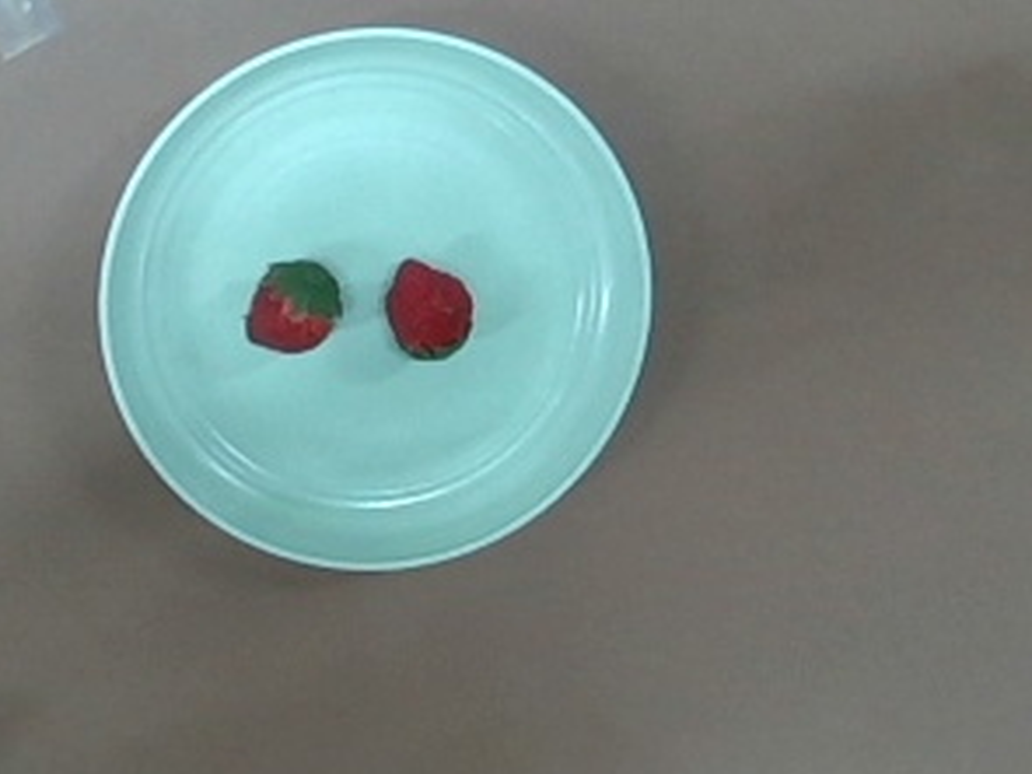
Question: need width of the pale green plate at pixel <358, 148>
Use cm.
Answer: 19.6 cm

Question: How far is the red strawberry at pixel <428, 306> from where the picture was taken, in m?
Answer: 0.469 m

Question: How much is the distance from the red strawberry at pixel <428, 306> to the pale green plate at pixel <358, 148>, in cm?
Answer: 6.5 cm

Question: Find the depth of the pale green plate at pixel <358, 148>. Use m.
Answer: 0.487 m

